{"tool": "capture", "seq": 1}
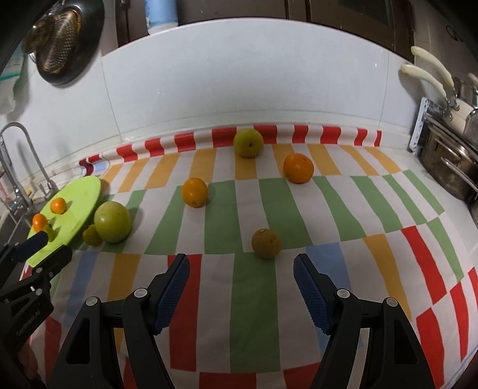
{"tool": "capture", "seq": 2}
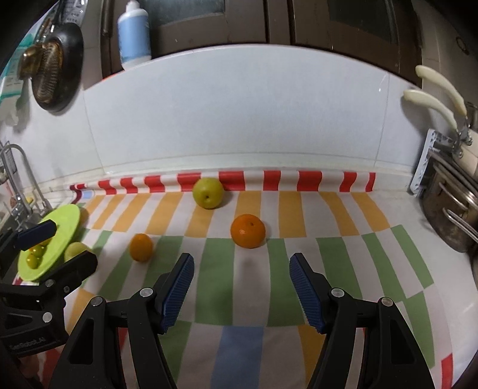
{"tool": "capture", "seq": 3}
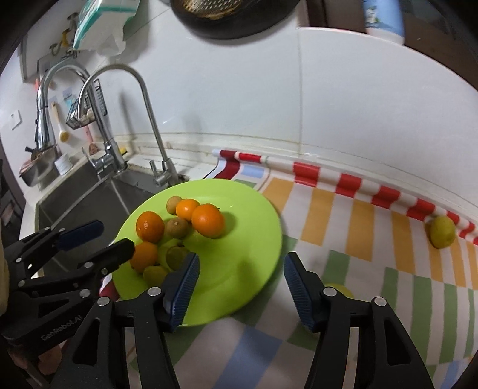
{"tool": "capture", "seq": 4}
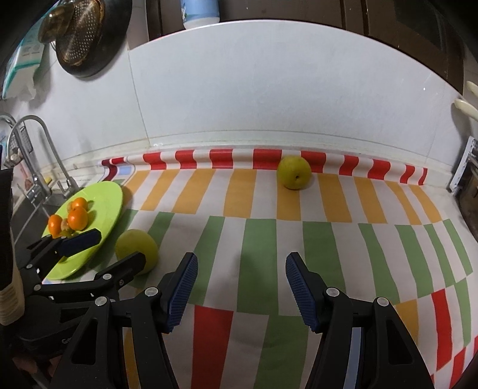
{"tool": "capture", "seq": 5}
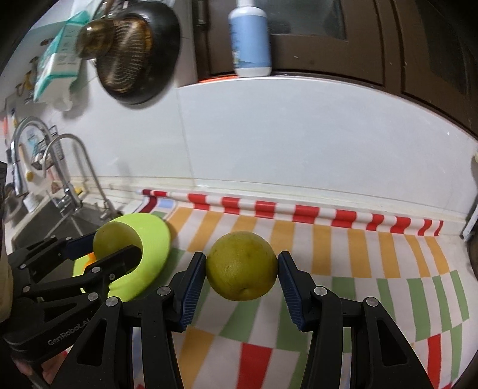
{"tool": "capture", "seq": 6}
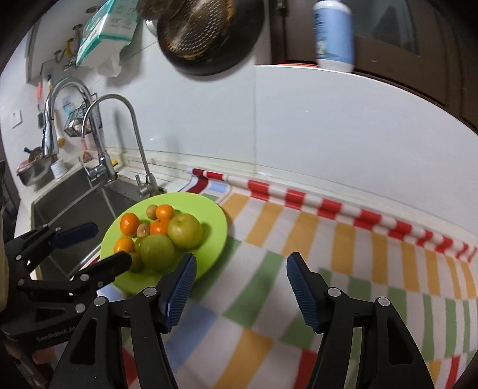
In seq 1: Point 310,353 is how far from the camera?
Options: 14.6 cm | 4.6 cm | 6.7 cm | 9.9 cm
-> 9.9 cm
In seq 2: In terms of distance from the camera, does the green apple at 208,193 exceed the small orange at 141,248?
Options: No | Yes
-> Yes
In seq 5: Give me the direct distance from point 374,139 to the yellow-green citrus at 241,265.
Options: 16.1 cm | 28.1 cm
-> 28.1 cm
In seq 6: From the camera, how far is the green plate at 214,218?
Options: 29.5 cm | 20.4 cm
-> 29.5 cm
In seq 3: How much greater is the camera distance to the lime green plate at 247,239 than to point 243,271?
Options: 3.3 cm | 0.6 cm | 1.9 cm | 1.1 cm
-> 3.3 cm
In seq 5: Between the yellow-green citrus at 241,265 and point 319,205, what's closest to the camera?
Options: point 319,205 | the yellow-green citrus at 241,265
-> the yellow-green citrus at 241,265
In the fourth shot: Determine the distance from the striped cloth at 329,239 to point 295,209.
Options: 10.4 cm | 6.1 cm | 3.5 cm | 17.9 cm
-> 6.1 cm
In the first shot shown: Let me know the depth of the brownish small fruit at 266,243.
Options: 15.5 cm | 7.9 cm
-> 15.5 cm
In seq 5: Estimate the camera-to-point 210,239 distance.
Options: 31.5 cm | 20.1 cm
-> 31.5 cm
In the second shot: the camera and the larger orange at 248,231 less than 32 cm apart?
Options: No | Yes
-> Yes
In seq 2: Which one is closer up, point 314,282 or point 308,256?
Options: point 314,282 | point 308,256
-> point 314,282
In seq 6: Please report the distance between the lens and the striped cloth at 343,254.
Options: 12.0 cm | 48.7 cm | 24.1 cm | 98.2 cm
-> 24.1 cm
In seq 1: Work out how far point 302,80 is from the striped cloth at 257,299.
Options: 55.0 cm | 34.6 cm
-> 34.6 cm
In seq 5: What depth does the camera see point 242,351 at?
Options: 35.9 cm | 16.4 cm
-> 16.4 cm
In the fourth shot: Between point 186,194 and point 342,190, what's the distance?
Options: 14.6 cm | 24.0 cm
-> 24.0 cm
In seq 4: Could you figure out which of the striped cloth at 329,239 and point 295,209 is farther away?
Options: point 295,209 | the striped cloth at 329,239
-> point 295,209
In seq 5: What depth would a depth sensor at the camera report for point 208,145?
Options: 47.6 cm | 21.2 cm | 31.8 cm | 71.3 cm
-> 31.8 cm
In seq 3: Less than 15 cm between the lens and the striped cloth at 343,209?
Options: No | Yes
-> No
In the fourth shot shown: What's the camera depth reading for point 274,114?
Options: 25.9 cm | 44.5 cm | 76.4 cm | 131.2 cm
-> 25.9 cm
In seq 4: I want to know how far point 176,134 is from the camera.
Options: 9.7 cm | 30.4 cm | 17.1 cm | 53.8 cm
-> 30.4 cm
